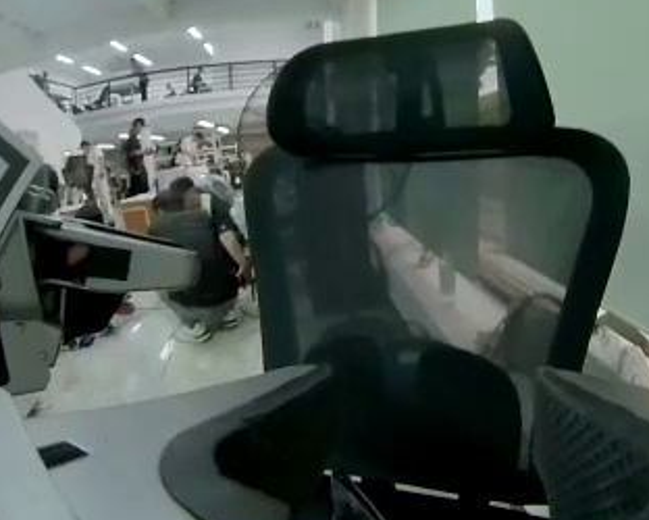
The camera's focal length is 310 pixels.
I'd like the distance from the camera to the spot at (209,105). Tell me briefly.
Estimated at 382.8 cm.
For this image, determine the depth of the spot at (579,292). Tell me briefly.
Close to 30.0 cm.
Please determine how far apart the spot at (209,105) and the spot at (510,65) are. Tell me briefly.
About 429.7 cm apart.
The spot at (469,306) — depth? Tell me briefly.
Depth: 38.2 cm.
Say the depth of the spot at (381,80). Tell me briefly.
Roughly 37.6 cm from the viewpoint.
distance the spot at (379,360) and the spot at (579,292)
Answer in a sentence.
I get 27.7 cm.
Estimate the true distance between the spot at (381,80) and the spot at (375,50). Answer in a sentence.
They're about 4.8 cm apart.
